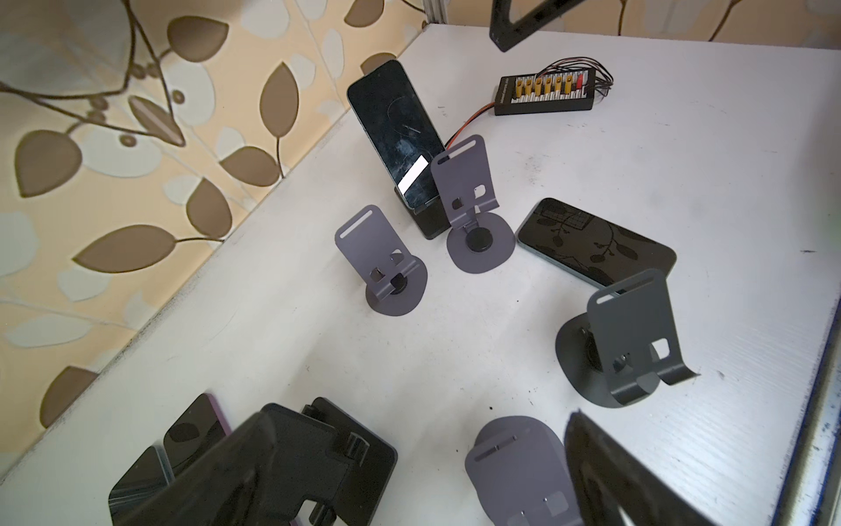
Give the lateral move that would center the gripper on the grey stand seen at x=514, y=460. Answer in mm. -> right: 63
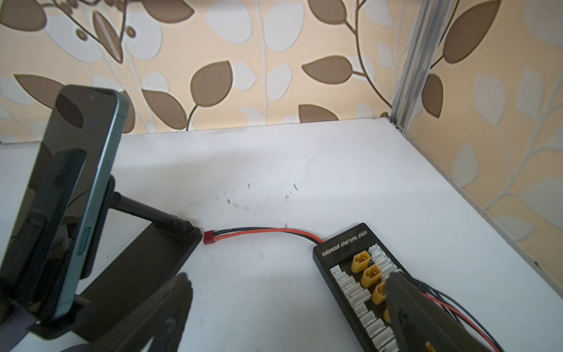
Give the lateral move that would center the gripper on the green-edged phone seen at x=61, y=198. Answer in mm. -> left: 153
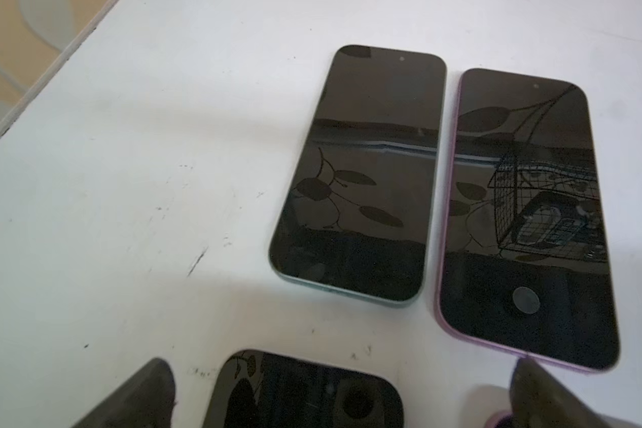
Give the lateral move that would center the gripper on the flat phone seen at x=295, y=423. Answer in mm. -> left: 17
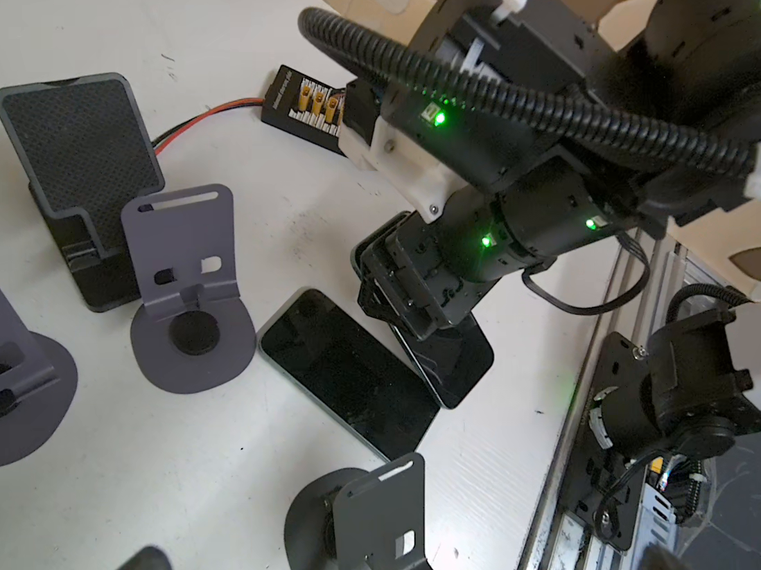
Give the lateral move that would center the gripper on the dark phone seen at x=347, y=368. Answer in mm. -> left: 47
